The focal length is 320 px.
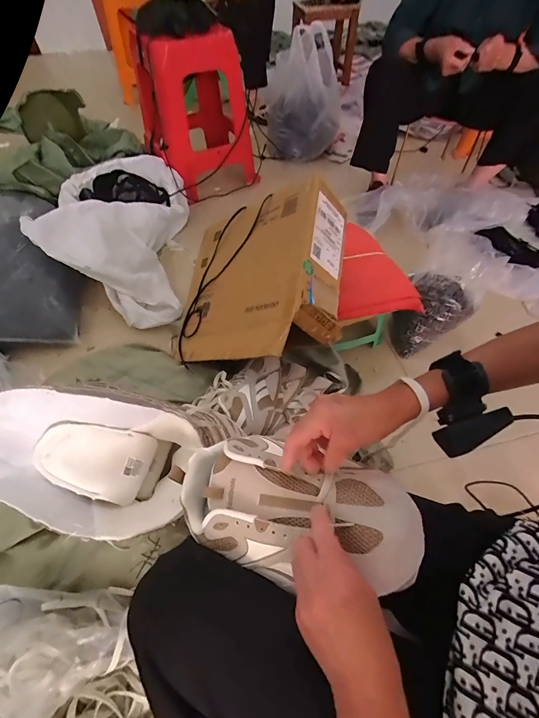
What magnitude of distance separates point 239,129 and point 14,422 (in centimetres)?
143.8

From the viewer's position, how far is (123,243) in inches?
39.63

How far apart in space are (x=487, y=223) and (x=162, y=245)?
3.846 feet

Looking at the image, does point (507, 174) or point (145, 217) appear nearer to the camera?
point (145, 217)

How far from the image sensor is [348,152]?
5.451 ft

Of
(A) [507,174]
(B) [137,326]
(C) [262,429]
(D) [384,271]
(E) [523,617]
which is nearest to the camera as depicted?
(E) [523,617]

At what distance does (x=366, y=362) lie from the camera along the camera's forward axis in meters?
0.906

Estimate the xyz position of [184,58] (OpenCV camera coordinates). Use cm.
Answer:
(-28.3, -99.9, 105.9)

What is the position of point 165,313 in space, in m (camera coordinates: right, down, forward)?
(-0.304, -0.132, 0.935)

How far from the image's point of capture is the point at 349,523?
305 millimetres

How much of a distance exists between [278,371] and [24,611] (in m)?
0.539

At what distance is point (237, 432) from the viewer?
0.535 metres

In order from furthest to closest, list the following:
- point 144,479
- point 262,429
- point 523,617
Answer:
1. point 262,429
2. point 144,479
3. point 523,617

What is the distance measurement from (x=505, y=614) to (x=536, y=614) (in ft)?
0.076

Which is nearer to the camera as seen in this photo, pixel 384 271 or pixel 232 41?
pixel 384 271

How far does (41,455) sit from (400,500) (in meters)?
0.388

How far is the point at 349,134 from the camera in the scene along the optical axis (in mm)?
1652

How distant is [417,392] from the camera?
30.2cm

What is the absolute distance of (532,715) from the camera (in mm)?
235

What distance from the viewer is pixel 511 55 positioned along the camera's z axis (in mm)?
895

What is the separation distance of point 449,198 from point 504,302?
0.452m

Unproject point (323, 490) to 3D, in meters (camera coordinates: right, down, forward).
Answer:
(0.056, 0.138, 0.333)

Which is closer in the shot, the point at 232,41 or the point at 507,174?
the point at 232,41
